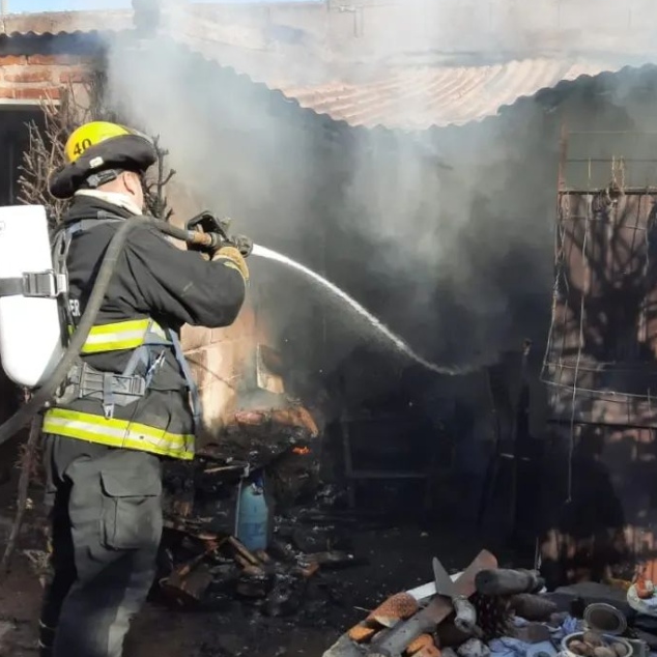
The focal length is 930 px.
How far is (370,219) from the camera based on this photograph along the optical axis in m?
8.65

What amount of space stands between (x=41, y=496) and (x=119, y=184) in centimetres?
426

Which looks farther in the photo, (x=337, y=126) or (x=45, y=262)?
(x=337, y=126)

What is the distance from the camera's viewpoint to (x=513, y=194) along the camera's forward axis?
24.9 ft

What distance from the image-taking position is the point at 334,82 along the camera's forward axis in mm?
8232

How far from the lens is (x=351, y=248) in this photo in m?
9.35

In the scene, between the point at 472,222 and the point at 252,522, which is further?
the point at 472,222

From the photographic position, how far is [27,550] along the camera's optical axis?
6545mm

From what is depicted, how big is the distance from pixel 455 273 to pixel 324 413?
184 cm

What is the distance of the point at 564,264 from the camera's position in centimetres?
584

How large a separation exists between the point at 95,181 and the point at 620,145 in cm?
332

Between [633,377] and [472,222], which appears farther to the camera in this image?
[472,222]

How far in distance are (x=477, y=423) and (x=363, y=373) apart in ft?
4.73

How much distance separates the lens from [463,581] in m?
4.25

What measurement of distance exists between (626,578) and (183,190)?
4.26 metres

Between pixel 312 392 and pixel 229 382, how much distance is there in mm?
1219

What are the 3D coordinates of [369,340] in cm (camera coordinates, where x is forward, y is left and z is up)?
(948, -42, -12)

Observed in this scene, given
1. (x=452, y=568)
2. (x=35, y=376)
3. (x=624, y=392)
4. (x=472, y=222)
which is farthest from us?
(x=472, y=222)

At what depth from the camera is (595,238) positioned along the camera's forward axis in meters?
5.76

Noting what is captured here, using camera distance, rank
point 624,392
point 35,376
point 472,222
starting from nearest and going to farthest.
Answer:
point 35,376, point 624,392, point 472,222

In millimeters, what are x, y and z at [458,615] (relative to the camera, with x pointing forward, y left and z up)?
(4036, -567, -1249)

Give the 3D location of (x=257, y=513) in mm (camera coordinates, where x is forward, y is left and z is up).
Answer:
(6470, 497, -1294)

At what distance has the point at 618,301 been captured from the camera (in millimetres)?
5754
